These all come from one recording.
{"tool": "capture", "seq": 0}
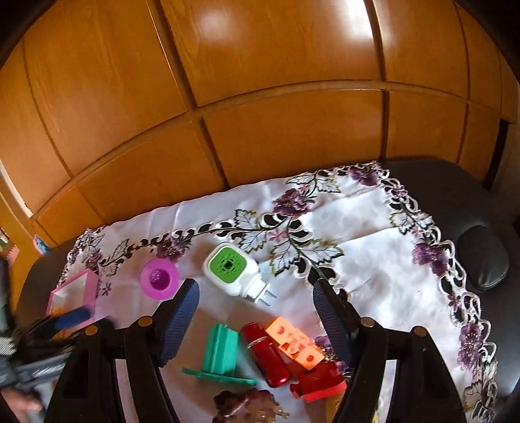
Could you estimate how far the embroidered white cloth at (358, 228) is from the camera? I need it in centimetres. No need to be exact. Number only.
25
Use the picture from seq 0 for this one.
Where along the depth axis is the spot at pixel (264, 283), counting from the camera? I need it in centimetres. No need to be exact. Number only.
22
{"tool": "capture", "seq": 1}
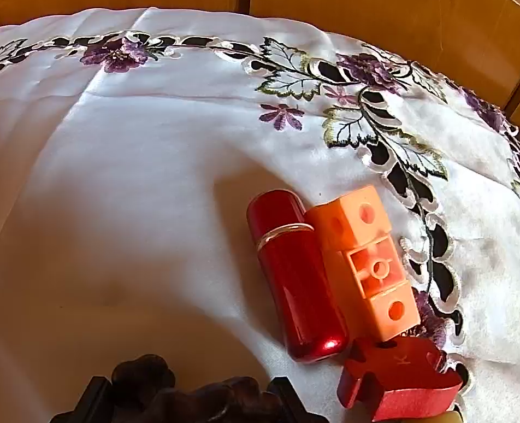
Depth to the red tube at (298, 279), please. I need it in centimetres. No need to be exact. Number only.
13
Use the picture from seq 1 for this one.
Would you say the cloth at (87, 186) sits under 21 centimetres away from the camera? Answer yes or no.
Yes.
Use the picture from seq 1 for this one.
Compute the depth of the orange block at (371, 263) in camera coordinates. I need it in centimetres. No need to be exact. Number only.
13
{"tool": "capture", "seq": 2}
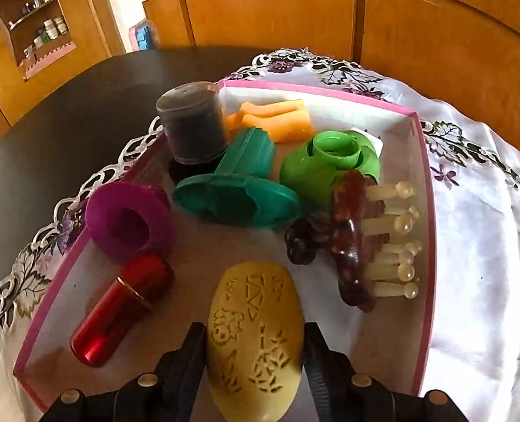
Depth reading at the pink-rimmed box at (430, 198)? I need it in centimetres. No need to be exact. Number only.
14
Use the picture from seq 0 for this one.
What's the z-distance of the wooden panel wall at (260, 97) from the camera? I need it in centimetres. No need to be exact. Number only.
31
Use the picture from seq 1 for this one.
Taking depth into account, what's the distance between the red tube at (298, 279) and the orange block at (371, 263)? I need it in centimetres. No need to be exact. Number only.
3
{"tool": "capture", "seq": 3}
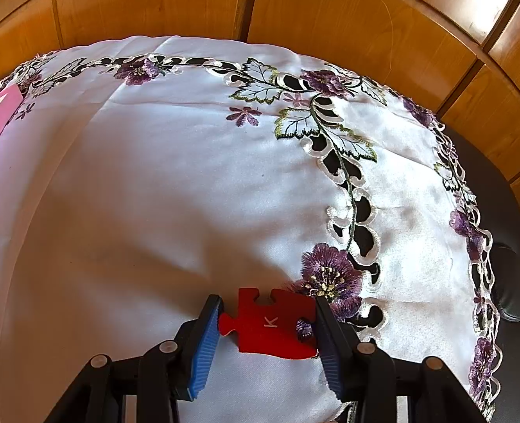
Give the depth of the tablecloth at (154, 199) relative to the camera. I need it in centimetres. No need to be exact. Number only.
14
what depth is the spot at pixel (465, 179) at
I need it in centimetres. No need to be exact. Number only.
23
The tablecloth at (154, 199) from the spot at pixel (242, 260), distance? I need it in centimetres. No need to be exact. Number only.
7
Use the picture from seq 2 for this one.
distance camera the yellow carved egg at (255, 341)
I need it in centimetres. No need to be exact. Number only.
9
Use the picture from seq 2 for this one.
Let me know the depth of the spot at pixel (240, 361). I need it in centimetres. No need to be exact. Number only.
9
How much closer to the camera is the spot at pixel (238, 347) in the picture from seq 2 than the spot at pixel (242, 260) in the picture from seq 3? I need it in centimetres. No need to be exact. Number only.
4
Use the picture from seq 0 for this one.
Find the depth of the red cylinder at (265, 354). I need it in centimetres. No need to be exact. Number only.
16
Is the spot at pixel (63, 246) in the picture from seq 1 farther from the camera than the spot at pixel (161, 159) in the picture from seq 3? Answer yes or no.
No.
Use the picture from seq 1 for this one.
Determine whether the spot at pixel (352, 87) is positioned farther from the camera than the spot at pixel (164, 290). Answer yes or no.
Yes.
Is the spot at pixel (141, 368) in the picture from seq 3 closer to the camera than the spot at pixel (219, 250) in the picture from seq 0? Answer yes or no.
Yes.
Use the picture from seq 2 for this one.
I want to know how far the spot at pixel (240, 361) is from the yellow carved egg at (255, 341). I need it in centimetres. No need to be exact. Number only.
1
